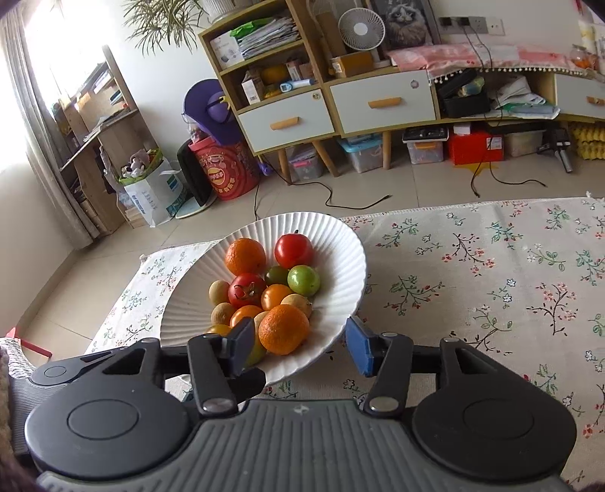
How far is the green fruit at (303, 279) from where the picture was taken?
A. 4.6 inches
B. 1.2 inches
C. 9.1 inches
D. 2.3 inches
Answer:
C
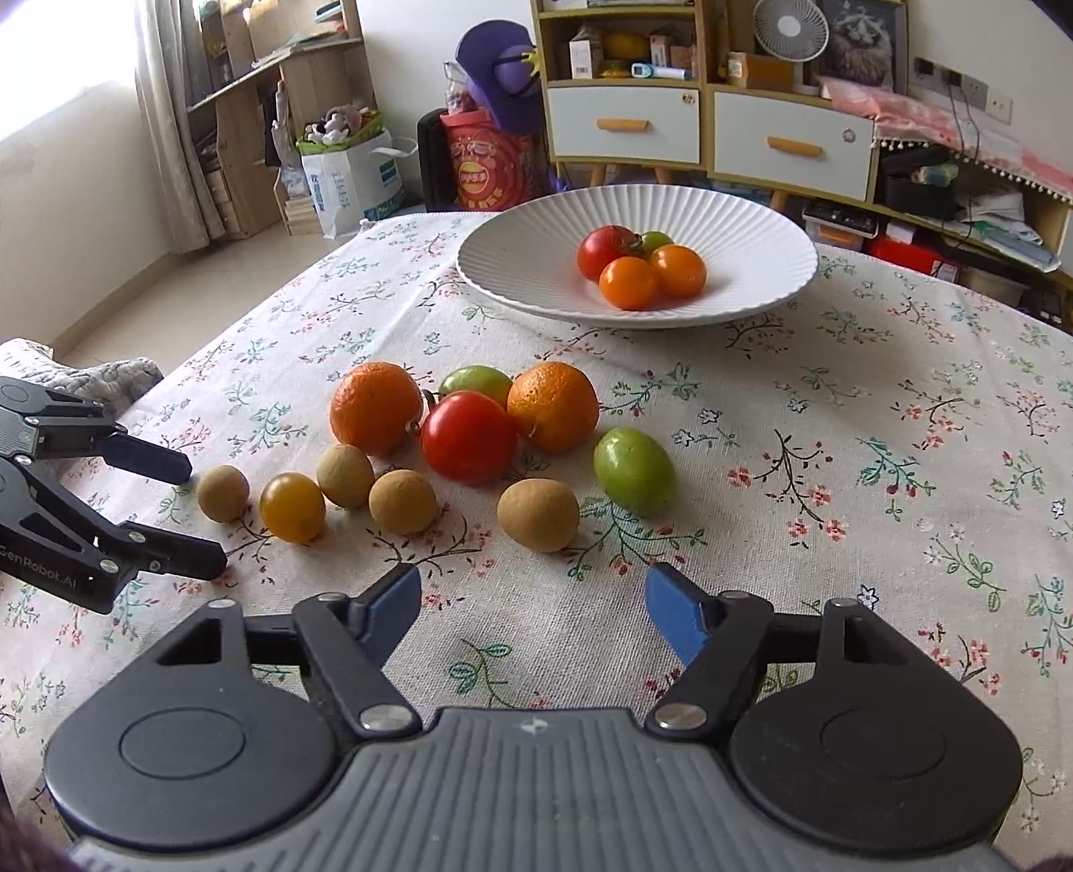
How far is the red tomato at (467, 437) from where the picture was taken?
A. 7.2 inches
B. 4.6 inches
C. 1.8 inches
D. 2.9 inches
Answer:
A
